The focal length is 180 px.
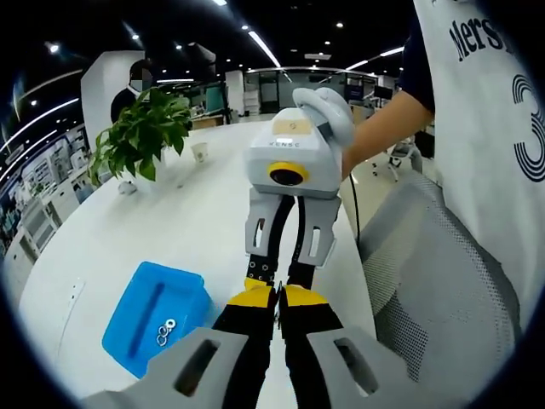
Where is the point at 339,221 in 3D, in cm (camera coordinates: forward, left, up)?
(36.1, -13.1, -3.0)

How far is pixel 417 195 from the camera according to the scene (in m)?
0.207

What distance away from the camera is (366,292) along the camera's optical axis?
8.73 inches

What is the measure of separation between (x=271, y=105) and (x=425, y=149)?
5.160 m

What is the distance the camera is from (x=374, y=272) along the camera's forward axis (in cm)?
26.3

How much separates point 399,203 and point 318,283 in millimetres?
181

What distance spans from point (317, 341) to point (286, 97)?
6734 mm

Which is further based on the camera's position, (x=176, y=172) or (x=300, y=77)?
(x=300, y=77)

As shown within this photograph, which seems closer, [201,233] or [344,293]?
[344,293]

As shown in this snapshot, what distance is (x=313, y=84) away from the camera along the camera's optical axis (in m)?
5.148

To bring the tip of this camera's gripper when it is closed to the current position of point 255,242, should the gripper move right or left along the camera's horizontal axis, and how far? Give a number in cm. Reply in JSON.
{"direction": "left", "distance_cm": 2.3}

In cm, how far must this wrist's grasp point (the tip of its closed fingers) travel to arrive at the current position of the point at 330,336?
6.5

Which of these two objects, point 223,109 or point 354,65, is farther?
point 354,65

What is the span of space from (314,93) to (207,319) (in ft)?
0.935

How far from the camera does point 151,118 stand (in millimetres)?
370

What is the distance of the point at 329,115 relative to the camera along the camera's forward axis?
10.9cm

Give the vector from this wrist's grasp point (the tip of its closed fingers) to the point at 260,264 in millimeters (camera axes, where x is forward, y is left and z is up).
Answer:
(38, 18, 7)

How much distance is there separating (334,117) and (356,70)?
692.8cm

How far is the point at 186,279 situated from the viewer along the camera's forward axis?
20.9 cm

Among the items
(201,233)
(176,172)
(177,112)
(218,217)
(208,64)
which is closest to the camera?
(201,233)

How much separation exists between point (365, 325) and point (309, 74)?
6814mm

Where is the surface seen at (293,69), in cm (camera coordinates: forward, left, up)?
(493.2, -58.4, 476.5)

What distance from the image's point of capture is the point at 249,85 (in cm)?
535.1

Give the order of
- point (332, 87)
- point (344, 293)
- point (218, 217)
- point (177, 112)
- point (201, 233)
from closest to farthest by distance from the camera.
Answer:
1. point (344, 293)
2. point (201, 233)
3. point (218, 217)
4. point (177, 112)
5. point (332, 87)

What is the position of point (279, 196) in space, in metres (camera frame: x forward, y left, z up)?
(0.167, -0.003, 0.009)

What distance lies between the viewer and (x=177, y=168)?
67.6 centimetres

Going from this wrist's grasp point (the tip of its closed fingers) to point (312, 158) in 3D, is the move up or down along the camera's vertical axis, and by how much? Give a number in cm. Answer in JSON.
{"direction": "up", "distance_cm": 8.7}
